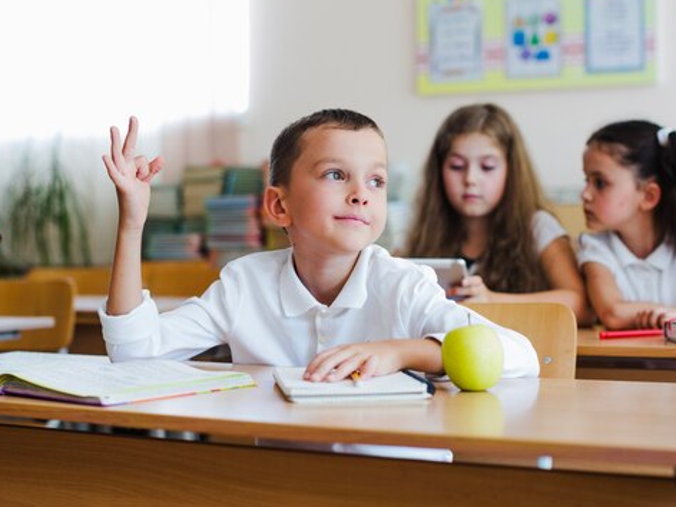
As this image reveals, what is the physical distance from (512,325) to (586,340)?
44cm

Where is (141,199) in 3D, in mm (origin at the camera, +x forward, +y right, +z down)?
(1549, -288, -79)

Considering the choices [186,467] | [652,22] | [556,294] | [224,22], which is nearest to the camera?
[186,467]

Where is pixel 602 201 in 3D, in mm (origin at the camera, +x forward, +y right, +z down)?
(2797, 693, -137)

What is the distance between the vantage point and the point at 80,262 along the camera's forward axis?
483 centimetres

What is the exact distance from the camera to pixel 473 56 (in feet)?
13.6

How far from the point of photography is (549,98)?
4.02 metres

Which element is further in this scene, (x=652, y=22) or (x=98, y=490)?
(x=652, y=22)

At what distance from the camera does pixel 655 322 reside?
7.79 ft

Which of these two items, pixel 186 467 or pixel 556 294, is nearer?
pixel 186 467

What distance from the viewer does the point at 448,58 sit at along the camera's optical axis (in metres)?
4.17

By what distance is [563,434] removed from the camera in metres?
0.99

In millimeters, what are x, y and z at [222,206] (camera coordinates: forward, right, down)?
(4264, -463, -187)

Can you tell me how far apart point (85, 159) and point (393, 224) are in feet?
5.58

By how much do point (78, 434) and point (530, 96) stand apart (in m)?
3.01

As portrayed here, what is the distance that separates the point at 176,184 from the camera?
15.0 ft

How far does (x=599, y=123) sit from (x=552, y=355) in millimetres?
2398

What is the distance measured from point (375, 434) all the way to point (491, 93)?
10.7 ft

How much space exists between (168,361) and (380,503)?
449 mm

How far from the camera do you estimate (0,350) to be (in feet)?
10.4

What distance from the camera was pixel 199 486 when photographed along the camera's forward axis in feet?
4.20

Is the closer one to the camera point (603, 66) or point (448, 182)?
point (448, 182)

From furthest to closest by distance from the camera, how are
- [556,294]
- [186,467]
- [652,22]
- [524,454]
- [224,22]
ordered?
[224,22], [652,22], [556,294], [186,467], [524,454]
